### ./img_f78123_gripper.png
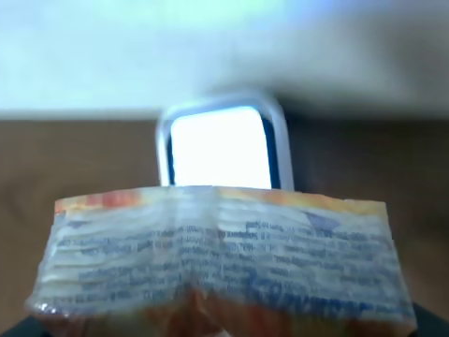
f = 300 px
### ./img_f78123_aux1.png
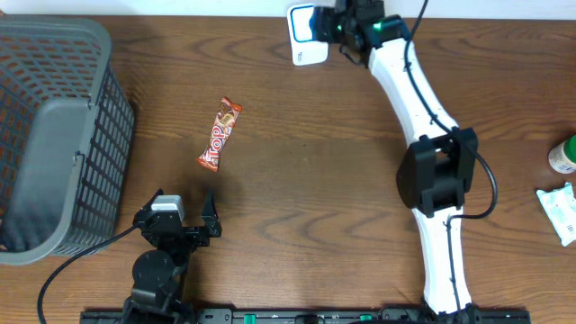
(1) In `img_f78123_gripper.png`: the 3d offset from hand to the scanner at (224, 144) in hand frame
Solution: right: 8 mm, up: 5 mm, forward: 108 mm
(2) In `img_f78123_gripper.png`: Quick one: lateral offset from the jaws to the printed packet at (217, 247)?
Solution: right: 2 mm
